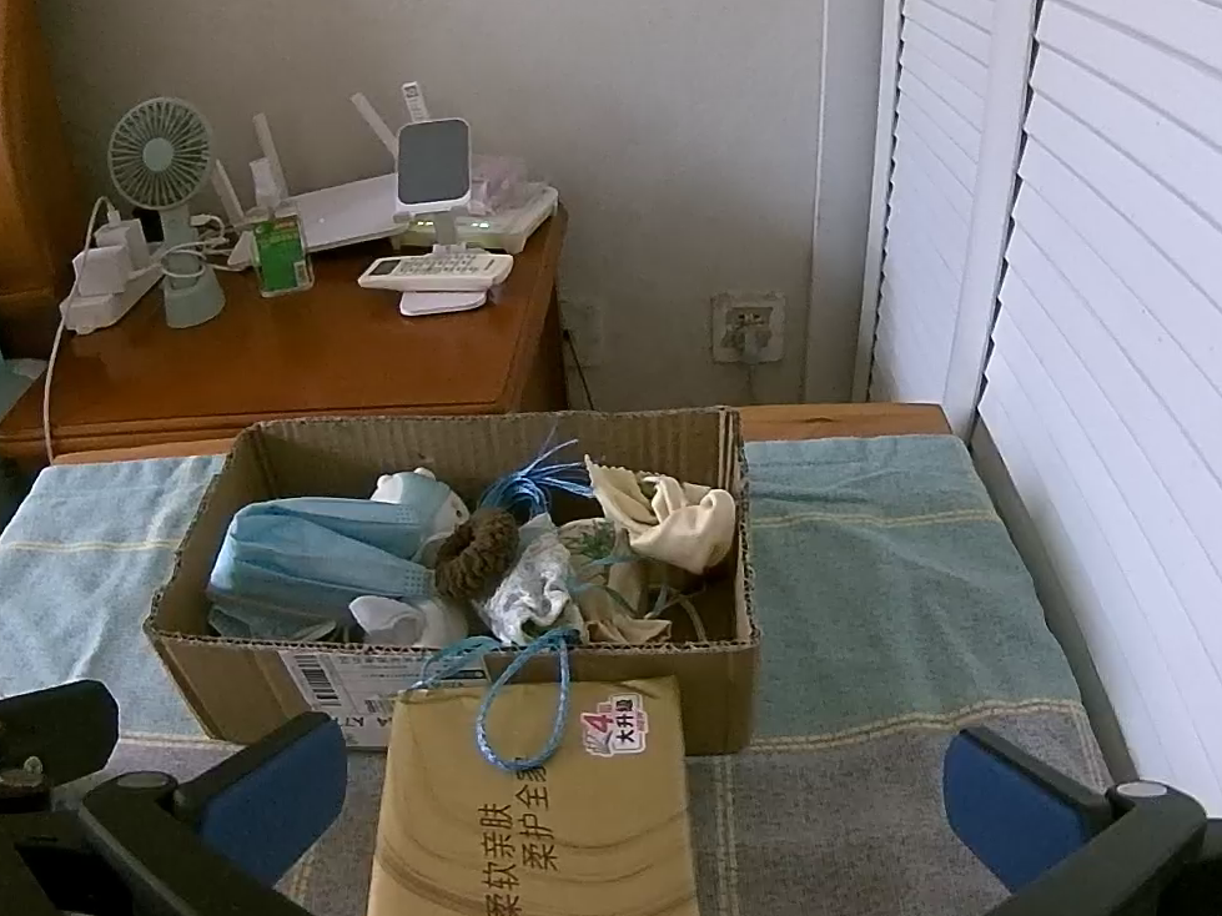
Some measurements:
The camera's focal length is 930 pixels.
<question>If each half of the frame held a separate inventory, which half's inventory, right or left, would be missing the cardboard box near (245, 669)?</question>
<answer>Right.</answer>
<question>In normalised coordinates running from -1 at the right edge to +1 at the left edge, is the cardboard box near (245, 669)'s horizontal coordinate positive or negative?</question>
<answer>Positive.</answer>
